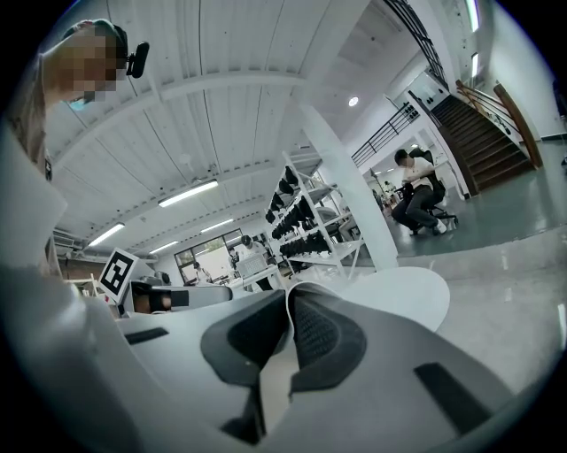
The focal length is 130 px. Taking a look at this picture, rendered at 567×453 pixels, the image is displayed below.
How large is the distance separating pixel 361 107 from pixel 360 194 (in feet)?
22.834

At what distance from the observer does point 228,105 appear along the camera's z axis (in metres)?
1.337

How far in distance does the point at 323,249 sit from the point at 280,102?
2.174 metres

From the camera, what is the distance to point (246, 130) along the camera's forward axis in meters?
1.894

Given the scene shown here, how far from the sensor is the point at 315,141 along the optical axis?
1568 mm

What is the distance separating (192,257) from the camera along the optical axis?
4114 millimetres

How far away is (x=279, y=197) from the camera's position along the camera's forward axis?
6.953ft

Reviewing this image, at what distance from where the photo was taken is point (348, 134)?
649.5cm

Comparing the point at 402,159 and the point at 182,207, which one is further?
the point at 182,207

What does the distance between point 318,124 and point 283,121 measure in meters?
0.842

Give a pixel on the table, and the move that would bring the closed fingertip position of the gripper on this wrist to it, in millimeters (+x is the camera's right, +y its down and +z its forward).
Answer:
(400, 295), offset (442, 227, 288)

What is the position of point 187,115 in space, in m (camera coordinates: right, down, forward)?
(-1.262, -1.366, 1.169)

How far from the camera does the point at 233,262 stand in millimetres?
3536

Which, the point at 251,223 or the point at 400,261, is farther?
the point at 251,223

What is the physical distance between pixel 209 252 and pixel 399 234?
5.330 m

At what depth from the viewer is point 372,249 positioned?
1.405 m

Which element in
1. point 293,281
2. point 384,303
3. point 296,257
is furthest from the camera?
point 293,281

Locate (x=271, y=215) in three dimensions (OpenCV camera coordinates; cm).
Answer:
(-35.4, -18.7, 287.5)
